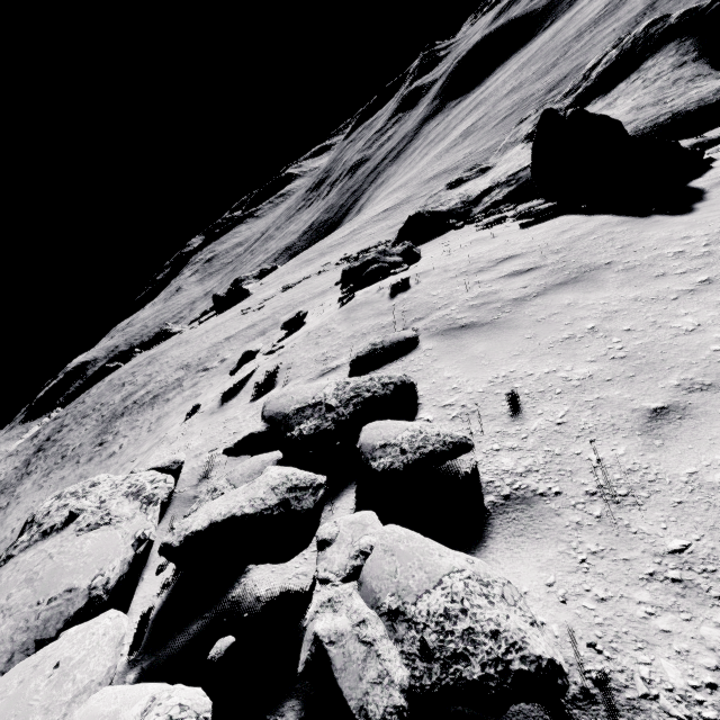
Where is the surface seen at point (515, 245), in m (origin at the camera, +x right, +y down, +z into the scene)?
(3.41, -2.50, 7.87)

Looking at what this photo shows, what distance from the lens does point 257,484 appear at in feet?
9.65

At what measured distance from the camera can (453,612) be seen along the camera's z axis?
5.66 ft

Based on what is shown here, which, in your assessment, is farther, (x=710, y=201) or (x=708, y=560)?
(x=710, y=201)

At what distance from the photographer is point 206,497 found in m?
3.43

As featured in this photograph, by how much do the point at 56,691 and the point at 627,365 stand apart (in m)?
4.70

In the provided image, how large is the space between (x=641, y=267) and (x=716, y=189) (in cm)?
323

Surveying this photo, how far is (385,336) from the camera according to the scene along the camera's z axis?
18.9 feet

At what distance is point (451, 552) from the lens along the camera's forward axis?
2.06 m

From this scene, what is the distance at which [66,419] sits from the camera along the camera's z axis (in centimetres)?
4528

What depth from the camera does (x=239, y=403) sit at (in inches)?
308

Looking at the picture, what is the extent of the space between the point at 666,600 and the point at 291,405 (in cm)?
358

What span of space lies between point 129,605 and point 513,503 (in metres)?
3.37

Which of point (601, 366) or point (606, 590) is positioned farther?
point (601, 366)

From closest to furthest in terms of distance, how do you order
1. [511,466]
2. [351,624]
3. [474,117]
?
[351,624], [511,466], [474,117]

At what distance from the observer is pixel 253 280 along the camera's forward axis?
74.3 meters

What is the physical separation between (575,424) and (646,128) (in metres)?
22.7

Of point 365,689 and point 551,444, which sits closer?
point 365,689

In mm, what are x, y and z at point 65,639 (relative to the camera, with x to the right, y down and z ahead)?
(-1891, 1797, 2314)

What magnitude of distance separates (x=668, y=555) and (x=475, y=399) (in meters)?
1.99

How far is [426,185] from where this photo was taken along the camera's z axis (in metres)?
52.1

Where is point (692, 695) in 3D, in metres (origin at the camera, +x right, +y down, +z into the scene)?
(1.37, 1.38, 1.48)

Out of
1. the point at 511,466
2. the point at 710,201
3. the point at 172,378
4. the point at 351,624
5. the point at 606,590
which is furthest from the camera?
the point at 172,378
